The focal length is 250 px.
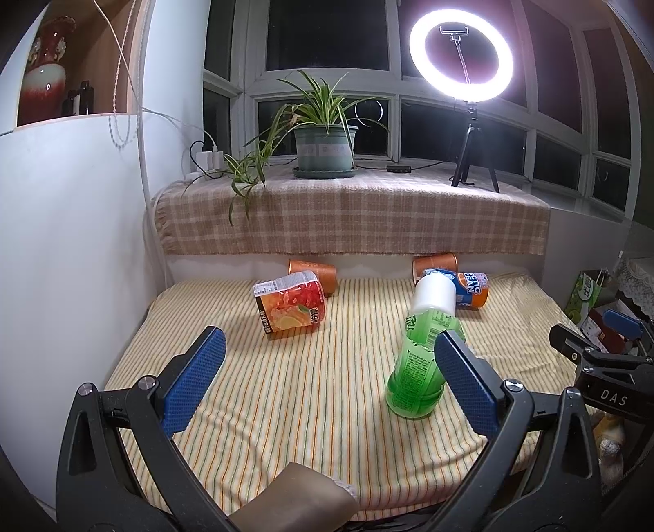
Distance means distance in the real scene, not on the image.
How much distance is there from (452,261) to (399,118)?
2.968 feet

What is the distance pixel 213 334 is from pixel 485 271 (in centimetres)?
60.4

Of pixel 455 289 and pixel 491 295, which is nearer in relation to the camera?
pixel 455 289

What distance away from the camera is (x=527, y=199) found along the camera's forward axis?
0.459 m

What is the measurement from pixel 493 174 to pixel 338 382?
55.5cm

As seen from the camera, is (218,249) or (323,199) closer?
(323,199)

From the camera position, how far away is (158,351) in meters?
0.322

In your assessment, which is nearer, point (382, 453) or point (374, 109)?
point (382, 453)

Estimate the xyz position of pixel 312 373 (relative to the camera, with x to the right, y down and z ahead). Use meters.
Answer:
(-0.021, 0.151, 0.312)

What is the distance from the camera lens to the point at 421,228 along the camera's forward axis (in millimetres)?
474

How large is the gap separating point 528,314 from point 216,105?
1.270 m

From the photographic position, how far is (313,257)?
1.639 feet

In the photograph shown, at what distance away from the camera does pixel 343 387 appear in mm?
291

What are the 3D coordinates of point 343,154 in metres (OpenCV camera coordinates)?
(0.036, -0.233, 0.522)

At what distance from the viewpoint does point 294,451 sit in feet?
0.683

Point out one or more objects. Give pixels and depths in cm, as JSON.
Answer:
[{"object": "green cup", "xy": [421, 368], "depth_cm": 20.9}, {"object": "striped cloth", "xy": [307, 393], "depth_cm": 28.3}]

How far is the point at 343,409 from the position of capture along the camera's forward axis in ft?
0.857

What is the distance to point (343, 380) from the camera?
0.301 metres
